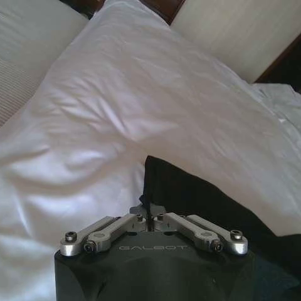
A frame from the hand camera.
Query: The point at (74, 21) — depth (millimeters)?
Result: 1184 mm
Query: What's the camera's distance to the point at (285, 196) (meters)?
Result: 0.67 m
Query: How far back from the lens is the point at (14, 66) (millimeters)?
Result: 679 mm
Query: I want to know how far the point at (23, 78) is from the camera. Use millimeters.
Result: 667 mm
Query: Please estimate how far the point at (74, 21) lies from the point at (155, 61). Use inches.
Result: 25 in
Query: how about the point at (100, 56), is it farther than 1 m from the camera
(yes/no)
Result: no
